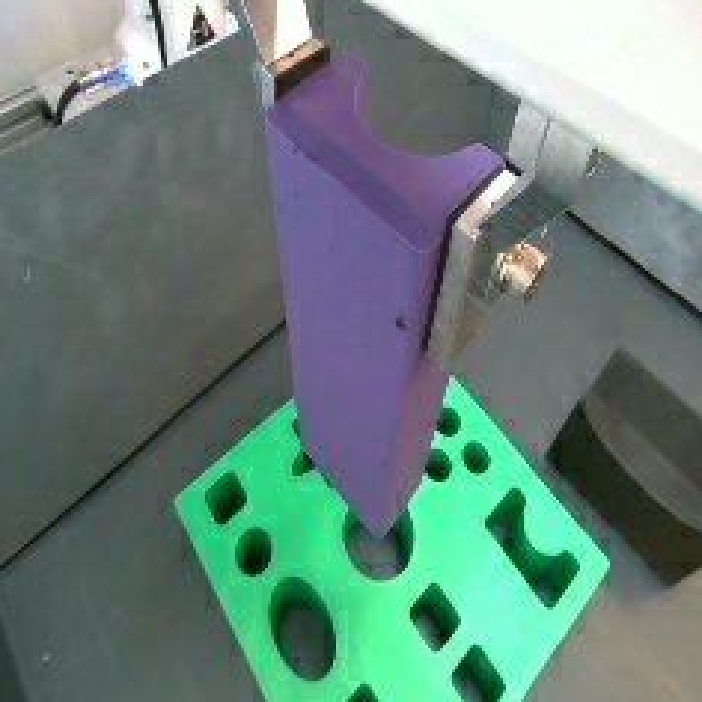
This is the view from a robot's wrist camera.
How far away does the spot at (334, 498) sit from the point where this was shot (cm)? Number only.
35.6
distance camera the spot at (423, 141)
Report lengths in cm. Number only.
56.2
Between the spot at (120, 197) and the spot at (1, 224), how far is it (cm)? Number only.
7.4
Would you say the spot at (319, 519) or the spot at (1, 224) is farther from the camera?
spot at (319, 519)
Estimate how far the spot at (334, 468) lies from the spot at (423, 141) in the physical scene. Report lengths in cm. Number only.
41.6
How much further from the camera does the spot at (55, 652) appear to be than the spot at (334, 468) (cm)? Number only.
11.4
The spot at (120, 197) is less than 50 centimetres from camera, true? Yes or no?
yes
